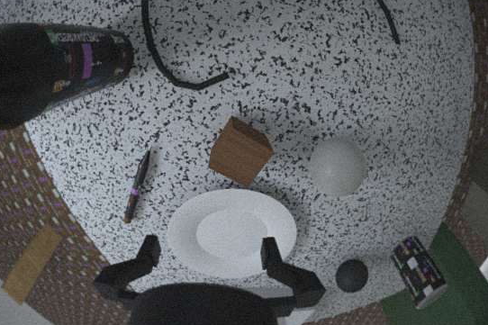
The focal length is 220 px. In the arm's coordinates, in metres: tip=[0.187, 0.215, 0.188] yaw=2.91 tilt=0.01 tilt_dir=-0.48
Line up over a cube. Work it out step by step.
Cube: at (239, 152)
Going straight down, the gripper lands at: (216, 173)
Offset right in the image ≈ 0.021 m
Offset up in the image ≈ 0.042 m
Image right, in the arm's axes = (cos(yaw), sin(yaw)) = (cos(2.91), sin(2.91)) = (-0.973, 0.230)
Image up, in the arm's axes = (-sin(yaw), cos(yaw)) = (-0.230, -0.973)
Move = offset right × image right + offset up × image up = 0.021 × (-0.973, 0.230) + 0.042 × (-0.230, -0.973) = (-0.030, -0.036) m
Goal = tip + move = (0.187, 0.215) + (-0.030, -0.036) = (0.157, 0.179) m
Length of the move = √((-0.030)² + (-0.036)²) = 0.047 m
Lined up to begin with (within 0.02 m)? 0.047 ≥ 0.02, so no
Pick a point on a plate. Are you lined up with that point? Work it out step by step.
Plate: at (229, 231)
Going straight down, the gripper lands at: (216, 173)
Offset right in the image ≈ 0.015 m
Offset up in the image ≈ -0.080 m
Image right, in the arm's axes = (cos(yaw), sin(yaw)) = (cos(2.91), sin(2.91)) = (-0.973, 0.230)
Image up, in the arm's axes = (-sin(yaw), cos(yaw)) = (-0.230, -0.973)
Move = offset right × image right + offset up × image up = 0.015 × (-0.973, 0.230) + (-0.080) × (-0.230, -0.973) = (0.004, 0.081) m
Goal = tip + move = (0.187, 0.215) + (0.004, 0.081) = (0.191, 0.296) m
Length of the move = √(0.004² + 0.081²) = 0.081 m
Lined up (within 0.02 m)? 0.081 ≥ 0.02, so no
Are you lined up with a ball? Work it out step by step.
Ball: at (338, 167)
Going straight down, the gripper lands at: (216, 173)
Offset right in the image ≈ 0.103 m
Offset up in the image ≈ 0.037 m
Image right, in the arm's axes = (cos(yaw), sin(yaw)) = (cos(2.91), sin(2.91)) = (-0.973, 0.230)
Image up, in the arm's axes = (-sin(yaw), cos(yaw)) = (-0.230, -0.973)
Move = offset right × image right + offset up × image up = 0.103 × (-0.973, 0.230) + 0.037 × (-0.230, -0.973) = (-0.109, -0.012) m
Goal = tip + move = (0.187, 0.215) + (-0.109, -0.012) = (0.078, 0.203) m
Length of the move = √((-0.109)² + (-0.012)²) = 0.110 m
Lined up (within 0.02 m)? 0.110 ≥ 0.02, so no
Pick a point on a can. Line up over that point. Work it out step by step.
Can: at (419, 272)
Going straight down, the gripper lands at: (216, 173)
Offset right in the image ≈ 0.320 m
Offset up in the image ≈ -0.131 m
Image right, in the arm's axes = (cos(yaw), sin(yaw)) = (cos(2.91), sin(2.91)) = (-0.973, 0.230)
Image up, in the arm's axes = (-sin(yaw), cos(yaw)) = (-0.230, -0.973)
Move = offset right × image right + offset up × image up = 0.320 × (-0.973, 0.230) + (-0.131) × (-0.230, -0.973) = (-0.281, 0.201) m
Goal = tip + move = (0.187, 0.215) + (-0.281, 0.201) = (-0.094, 0.416) m
Length of the move = √((-0.281)² + 0.201²) = 0.345 m
Lined up to begin with (within 0.02 m)? 0.345 ≥ 0.02, so no
